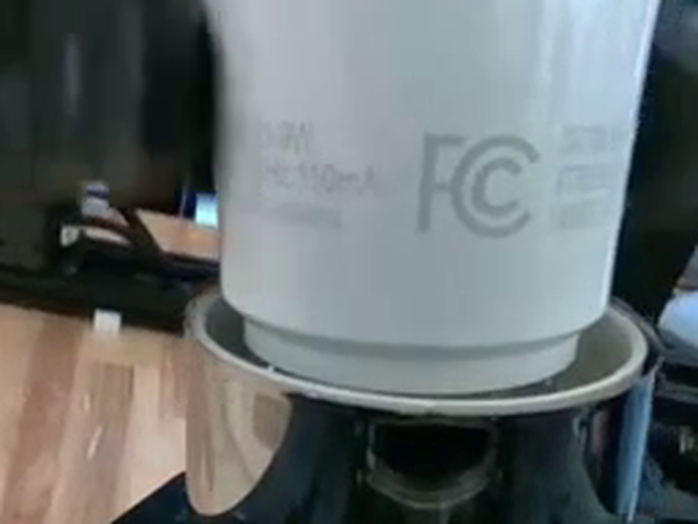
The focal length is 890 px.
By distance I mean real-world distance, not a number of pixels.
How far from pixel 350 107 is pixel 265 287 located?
0.02m

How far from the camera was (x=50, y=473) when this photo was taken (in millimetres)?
370

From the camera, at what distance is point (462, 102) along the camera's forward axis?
6.3cm

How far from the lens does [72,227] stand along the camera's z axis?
0.52 meters

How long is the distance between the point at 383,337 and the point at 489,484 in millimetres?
14

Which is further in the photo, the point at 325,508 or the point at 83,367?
the point at 83,367

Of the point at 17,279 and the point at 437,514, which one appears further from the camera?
the point at 17,279

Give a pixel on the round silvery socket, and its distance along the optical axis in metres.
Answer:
(238,427), 0.071 metres

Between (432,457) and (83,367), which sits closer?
(432,457)

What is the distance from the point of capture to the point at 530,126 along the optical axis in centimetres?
6.4

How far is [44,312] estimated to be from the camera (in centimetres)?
49.3

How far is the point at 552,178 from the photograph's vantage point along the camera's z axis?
6.6 centimetres

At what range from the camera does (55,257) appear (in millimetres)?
503

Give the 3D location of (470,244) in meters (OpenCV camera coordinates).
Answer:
(0.009, -0.001, 0.065)

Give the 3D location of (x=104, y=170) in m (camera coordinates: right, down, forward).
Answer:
(-0.018, -0.007, 0.064)

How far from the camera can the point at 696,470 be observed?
603 mm

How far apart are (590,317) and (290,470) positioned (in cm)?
2.7
